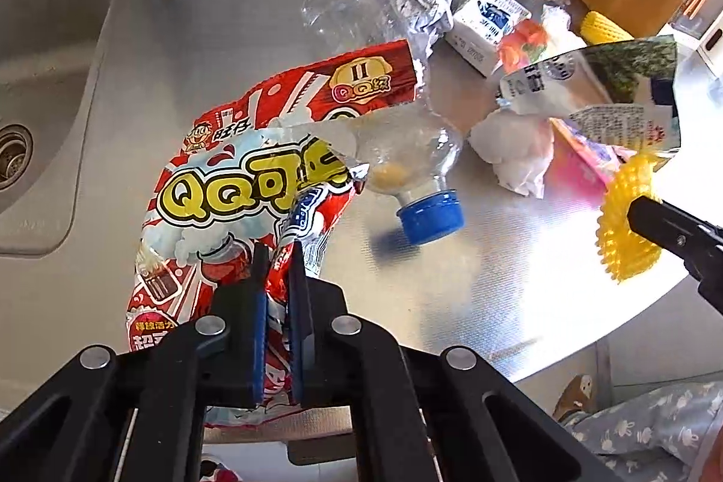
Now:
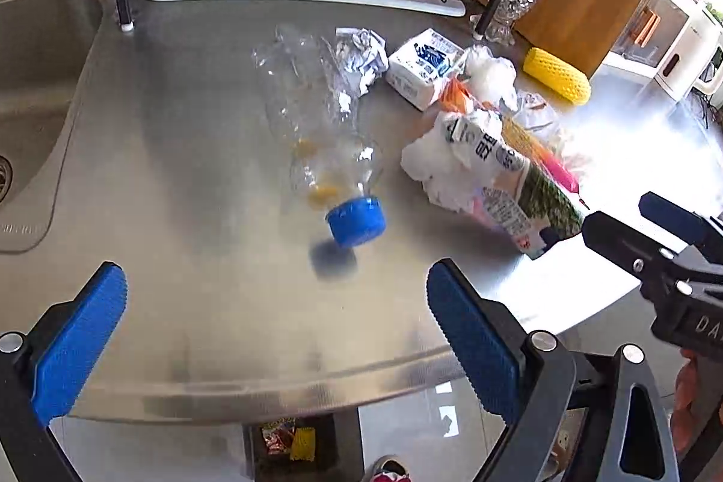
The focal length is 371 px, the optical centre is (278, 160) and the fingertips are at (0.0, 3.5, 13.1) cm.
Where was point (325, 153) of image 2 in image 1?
[396, 135]
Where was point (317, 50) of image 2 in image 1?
[377, 7]
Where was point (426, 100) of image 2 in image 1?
[491, 66]
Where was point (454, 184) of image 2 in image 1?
[527, 167]
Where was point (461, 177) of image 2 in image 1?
[533, 160]
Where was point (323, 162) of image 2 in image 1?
[394, 145]
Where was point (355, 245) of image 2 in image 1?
[428, 241]
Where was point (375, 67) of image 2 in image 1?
[438, 27]
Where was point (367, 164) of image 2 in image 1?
[445, 150]
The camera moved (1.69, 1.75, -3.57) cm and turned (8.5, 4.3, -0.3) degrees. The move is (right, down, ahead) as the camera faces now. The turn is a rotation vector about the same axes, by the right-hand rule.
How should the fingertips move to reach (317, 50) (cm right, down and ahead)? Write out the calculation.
In image 1: (377, 7)
Lens distortion: too large to triangulate
Depth ≈ 24.6 cm
Right of the camera ≈ 2.6 cm
Down from the camera ≈ -7.6 cm
From the fingertips = (right, down, depth) − fingertips = (2.6, -7.6, 24.6) − (0.0, 3.5, 13.1) = (2.6, -11.1, 11.5) cm
Is that point where the fingertips would close? no
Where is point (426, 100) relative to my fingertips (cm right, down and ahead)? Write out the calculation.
In image 1: (491, 66)
Lens distortion: too large to triangulate
Depth ≈ 29.4 cm
Right of the camera ≈ 12.5 cm
Down from the camera ≈ -5.1 cm
From the fingertips = (right, down, depth) − fingertips = (12.5, -5.1, 29.4) − (0.0, 3.5, 13.1) = (12.5, -8.6, 16.3) cm
Is that point where the fingertips would close? no
